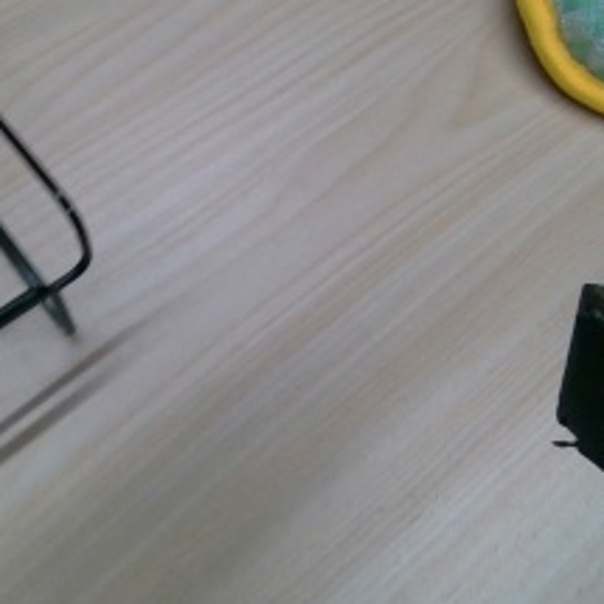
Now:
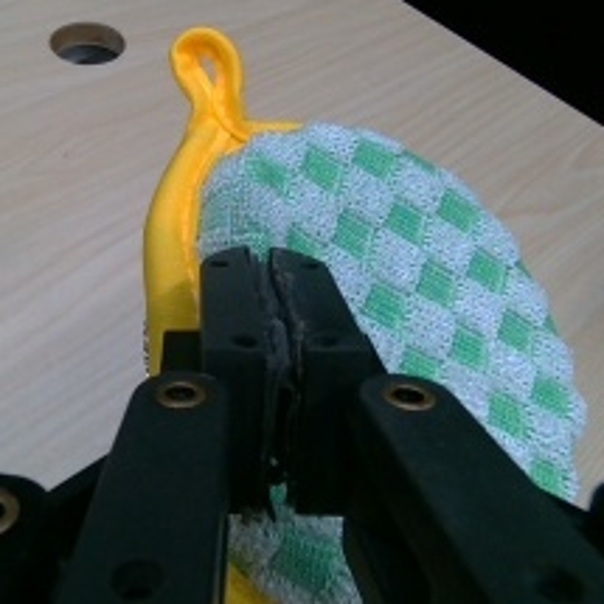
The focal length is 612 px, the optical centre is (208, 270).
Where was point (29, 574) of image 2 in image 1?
on the gripper
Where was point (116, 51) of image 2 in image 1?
out of view
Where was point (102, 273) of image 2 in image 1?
[199, 17]
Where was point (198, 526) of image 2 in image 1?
on the gripper
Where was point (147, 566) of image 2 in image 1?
on the gripper
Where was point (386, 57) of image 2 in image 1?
out of view
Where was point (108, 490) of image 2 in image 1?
on the gripper
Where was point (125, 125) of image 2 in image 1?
out of view
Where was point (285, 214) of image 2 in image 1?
out of view
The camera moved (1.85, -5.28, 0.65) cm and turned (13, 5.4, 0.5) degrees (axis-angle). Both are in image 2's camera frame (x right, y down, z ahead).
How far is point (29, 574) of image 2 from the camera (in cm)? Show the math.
Match in image 1: it moves with the camera, so can't triangulate
Depth ≈ 5.5 cm
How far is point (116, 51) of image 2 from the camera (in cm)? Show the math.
Match in image 1: out of view, so can't triangulate
Depth ≈ 42.1 cm
